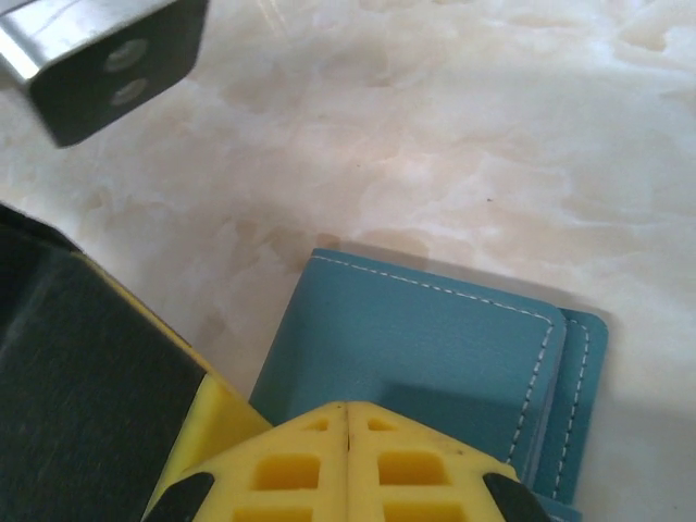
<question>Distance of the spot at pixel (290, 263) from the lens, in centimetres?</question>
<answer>14.5 cm</answer>
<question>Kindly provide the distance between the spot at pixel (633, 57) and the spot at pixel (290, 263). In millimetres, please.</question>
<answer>125 mm</answer>
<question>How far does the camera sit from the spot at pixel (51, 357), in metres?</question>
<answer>0.067 m</answer>
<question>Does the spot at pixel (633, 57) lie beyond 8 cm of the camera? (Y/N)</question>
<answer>Y</answer>
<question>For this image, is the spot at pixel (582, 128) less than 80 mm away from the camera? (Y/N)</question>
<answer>N</answer>
